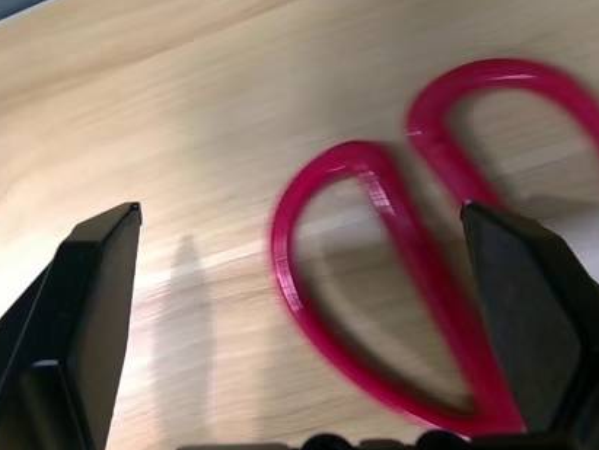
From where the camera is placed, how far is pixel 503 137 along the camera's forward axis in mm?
144

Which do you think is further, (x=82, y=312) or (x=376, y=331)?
(x=376, y=331)

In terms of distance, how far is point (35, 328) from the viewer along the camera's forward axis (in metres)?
0.084

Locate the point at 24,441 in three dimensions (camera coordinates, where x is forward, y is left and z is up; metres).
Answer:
(0.077, 0.037, -0.029)

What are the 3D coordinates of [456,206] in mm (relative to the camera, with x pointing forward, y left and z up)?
(142, -39, 5)

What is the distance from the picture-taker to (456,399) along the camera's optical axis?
140 millimetres

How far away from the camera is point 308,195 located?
5.91 inches

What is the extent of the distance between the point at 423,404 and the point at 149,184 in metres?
0.095

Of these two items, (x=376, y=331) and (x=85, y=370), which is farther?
(x=376, y=331)

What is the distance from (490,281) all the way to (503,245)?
1.0 centimetres

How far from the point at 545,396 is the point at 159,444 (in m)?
0.107

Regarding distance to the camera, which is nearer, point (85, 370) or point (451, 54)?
point (85, 370)

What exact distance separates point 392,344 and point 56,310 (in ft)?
0.282

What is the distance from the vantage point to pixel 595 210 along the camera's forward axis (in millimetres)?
136

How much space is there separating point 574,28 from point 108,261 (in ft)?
0.402

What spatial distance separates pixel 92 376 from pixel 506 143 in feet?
0.357

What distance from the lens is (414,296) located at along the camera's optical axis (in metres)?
0.146

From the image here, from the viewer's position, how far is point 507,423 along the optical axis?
134 mm

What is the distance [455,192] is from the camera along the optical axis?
14.0cm

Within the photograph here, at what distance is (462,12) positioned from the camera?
0.149m

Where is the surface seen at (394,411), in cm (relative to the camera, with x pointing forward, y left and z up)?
(14.2, -2.3, -4.5)
